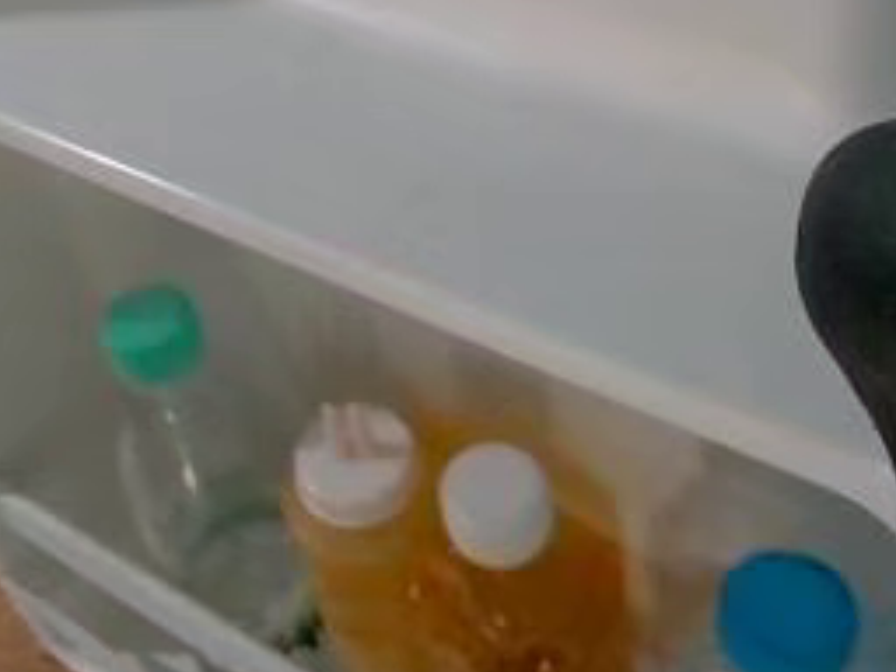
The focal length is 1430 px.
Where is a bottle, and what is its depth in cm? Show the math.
Pixel: (526, 610)
Edges: (429, 646), (631, 638)
Apparent size = sqrt((631 - 429)**2 + (646 - 638)**2) = 202 px
Physical size ~ 5.9 cm
Depth = focal length * physical size / apparent size = 1430 * 5.9 / 202 = 41.8 cm
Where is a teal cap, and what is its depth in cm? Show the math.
Pixel: (152, 330)
Edges: (103, 334), (201, 334)
Apparent size = 201 - 103 = 98 px
Physical size ~ 3.0 cm
Depth = focal length * physical size / apparent size = 1430 * 3.0 / 98 = 43.8 cm
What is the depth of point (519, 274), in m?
0.26
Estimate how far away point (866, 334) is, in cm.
9.5
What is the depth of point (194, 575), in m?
0.49
